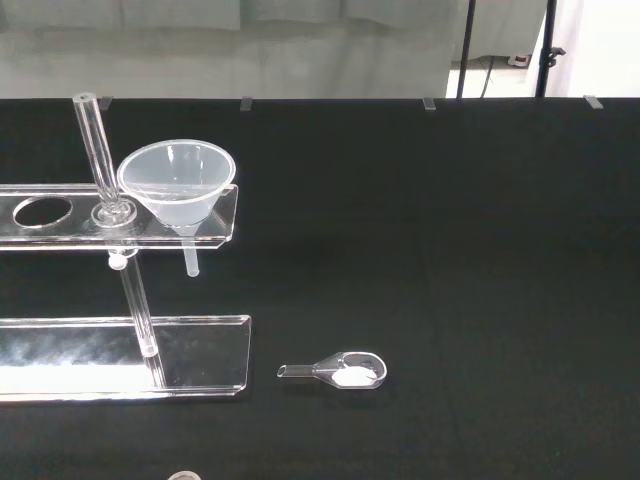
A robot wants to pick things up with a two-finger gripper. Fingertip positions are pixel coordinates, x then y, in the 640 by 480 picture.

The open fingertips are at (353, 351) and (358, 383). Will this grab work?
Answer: Yes

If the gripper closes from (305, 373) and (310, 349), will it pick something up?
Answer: No

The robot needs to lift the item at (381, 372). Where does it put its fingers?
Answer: [[359, 392], [360, 343]]

